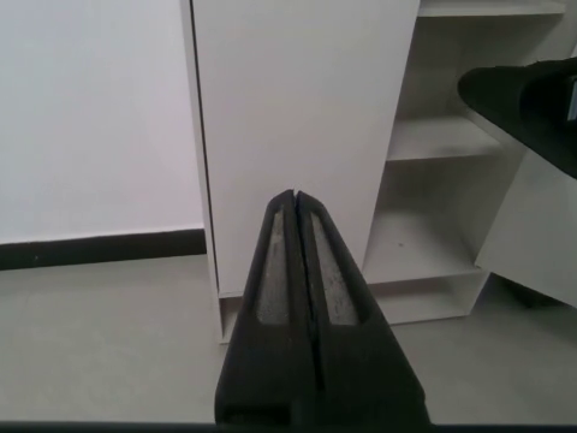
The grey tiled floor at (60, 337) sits 673mm from the camera.
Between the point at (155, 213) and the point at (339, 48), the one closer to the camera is the point at (339, 48).
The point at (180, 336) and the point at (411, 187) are 560mm apart.
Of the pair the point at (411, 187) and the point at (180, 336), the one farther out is the point at (411, 187).
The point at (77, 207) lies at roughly 735mm from the camera.
